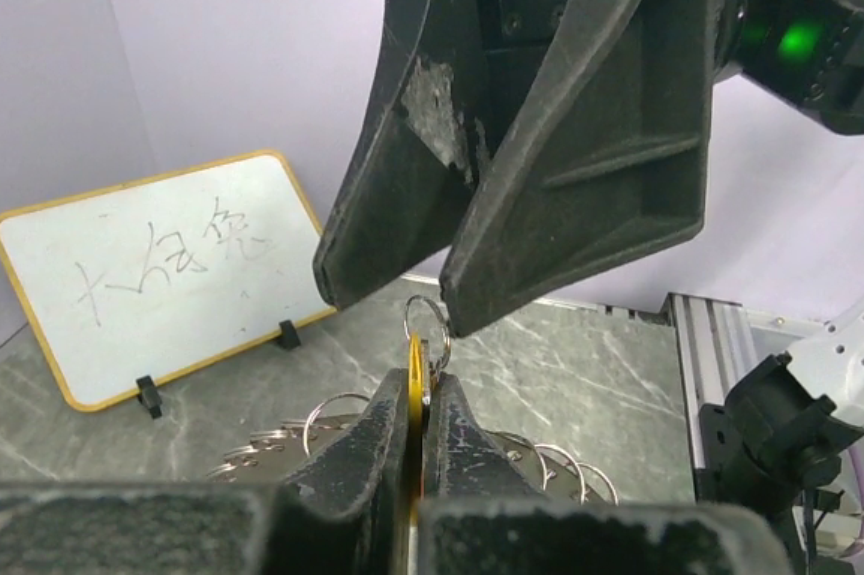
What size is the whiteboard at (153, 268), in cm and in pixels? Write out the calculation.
Actual span ≈ 30.0 cm
Edges: (28, 321), (308, 205)
Span in the image = sqrt((308 - 28)^2 + (321 - 205)^2) = 303 px
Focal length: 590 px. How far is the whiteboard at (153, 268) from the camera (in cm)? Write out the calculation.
Depth = focal length * actual span / span in the image = 590 * 30.0 / 303 = 58.4 cm
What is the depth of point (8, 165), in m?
0.594
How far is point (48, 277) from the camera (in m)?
0.552
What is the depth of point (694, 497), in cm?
53.7
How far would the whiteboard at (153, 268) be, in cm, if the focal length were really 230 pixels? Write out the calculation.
Depth = focal length * actual span / span in the image = 230 * 30.0 / 303 = 22.8 cm
